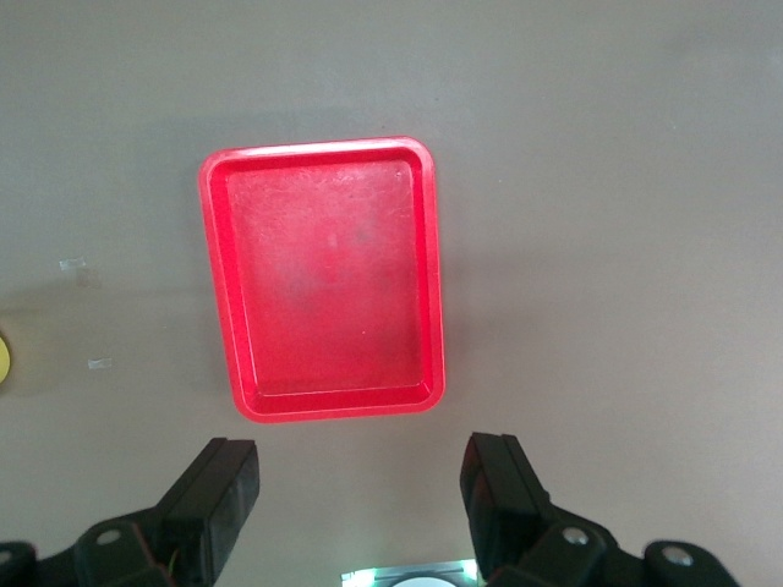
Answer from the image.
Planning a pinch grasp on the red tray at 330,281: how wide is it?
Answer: about 10.5 in
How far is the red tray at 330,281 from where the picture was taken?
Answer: about 22.9 in
